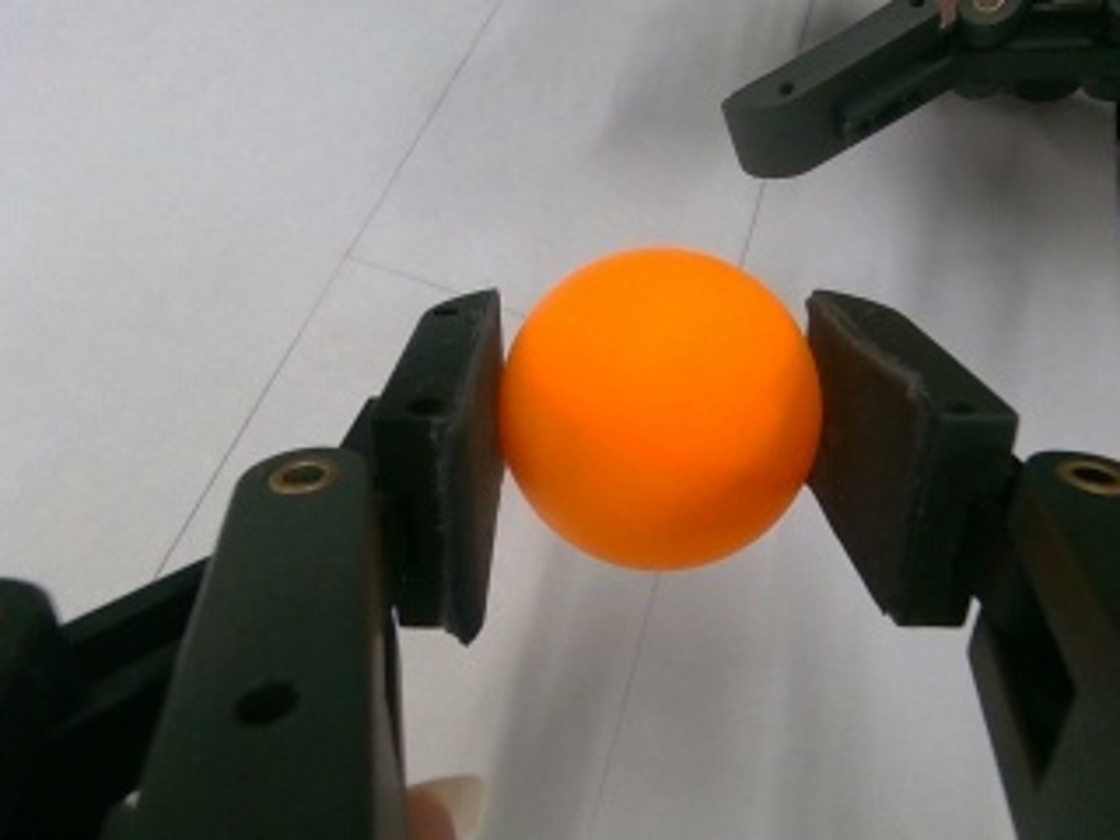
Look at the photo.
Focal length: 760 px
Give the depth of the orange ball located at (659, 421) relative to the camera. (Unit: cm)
Approximately 7.6 cm.
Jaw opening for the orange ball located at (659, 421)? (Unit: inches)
Probably around 1.4 in.
